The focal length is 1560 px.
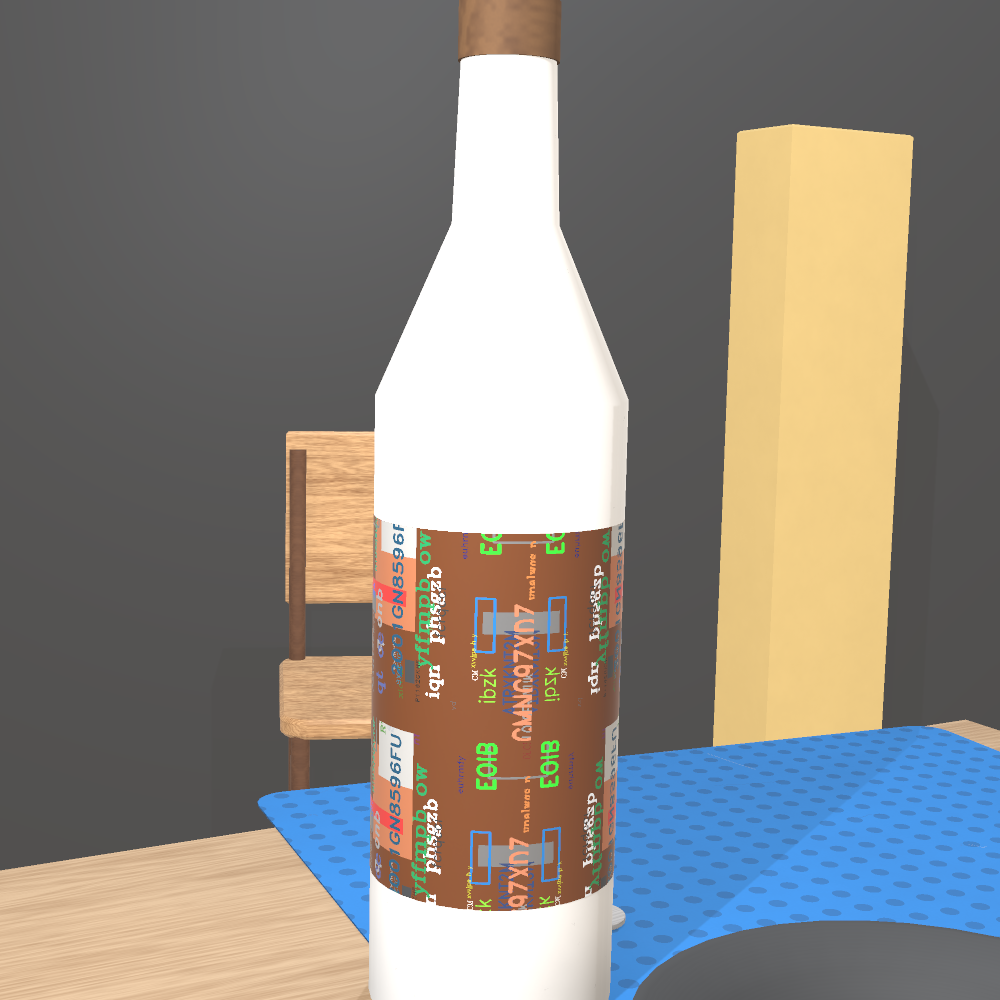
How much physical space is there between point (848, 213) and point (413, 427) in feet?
7.55

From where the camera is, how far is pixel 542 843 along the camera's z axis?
0.45 metres

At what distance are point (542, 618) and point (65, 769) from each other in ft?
8.34

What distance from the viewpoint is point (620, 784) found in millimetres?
703

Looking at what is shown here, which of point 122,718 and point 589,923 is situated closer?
point 589,923

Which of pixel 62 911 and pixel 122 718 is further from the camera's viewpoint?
pixel 122 718

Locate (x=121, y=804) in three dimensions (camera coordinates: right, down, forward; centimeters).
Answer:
(-68.7, 55.3, 283.6)

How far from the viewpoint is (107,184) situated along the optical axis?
8.839ft

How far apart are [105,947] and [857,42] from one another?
2.65m

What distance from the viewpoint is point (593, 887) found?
466 mm

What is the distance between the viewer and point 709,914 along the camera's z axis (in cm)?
55.5

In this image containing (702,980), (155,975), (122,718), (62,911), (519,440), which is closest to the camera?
(519,440)

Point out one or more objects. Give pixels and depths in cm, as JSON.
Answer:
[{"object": "bottle", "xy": [498, 572], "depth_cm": 43.8}]

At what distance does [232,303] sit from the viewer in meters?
2.75

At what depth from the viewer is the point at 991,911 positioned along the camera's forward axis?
1.848 feet

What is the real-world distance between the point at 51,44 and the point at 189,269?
43.7cm

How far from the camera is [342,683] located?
8.245 ft

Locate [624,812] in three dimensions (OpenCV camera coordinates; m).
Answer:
(0.053, 0.133, 0.664)
